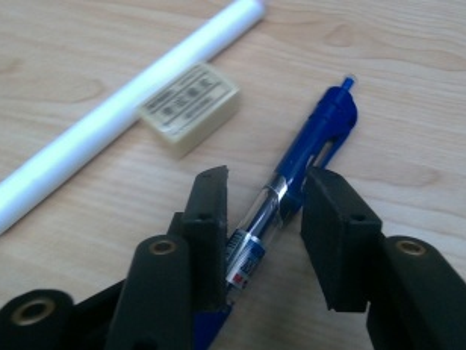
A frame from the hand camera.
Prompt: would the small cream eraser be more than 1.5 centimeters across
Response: Yes

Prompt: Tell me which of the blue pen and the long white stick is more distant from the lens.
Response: The long white stick

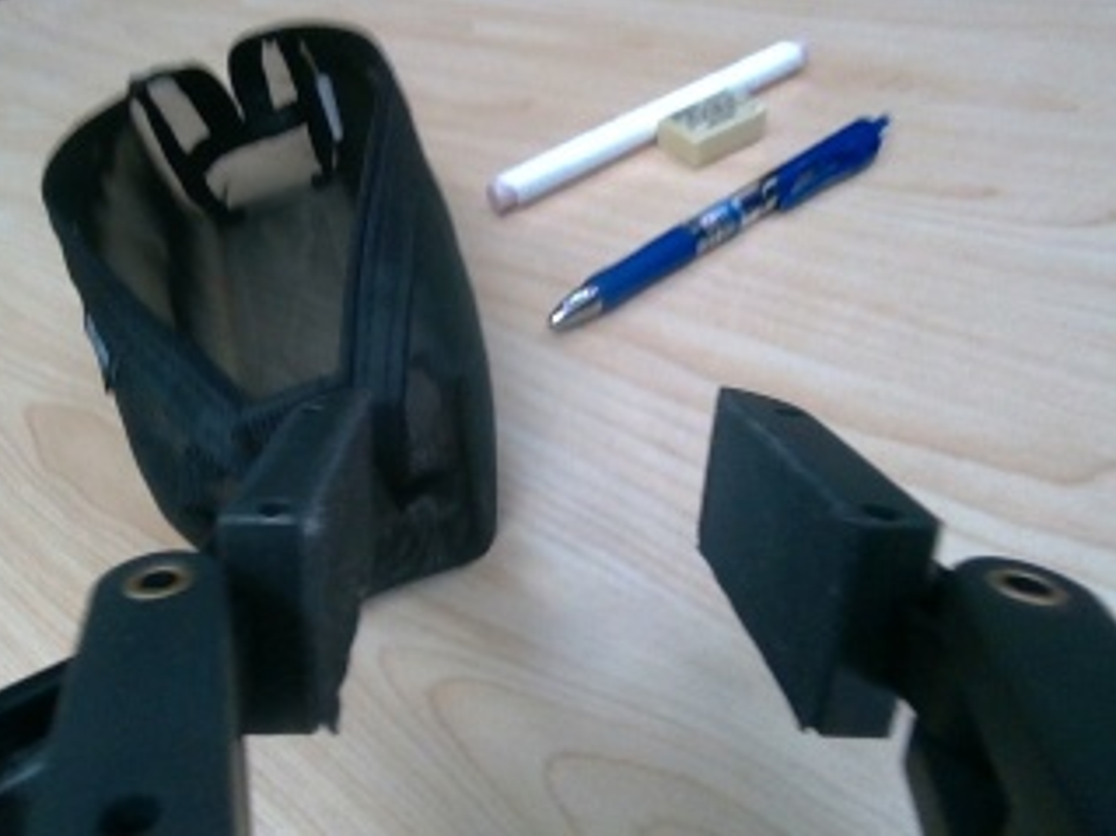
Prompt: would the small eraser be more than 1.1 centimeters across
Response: Yes

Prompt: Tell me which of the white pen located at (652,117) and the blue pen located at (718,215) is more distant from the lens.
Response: The white pen

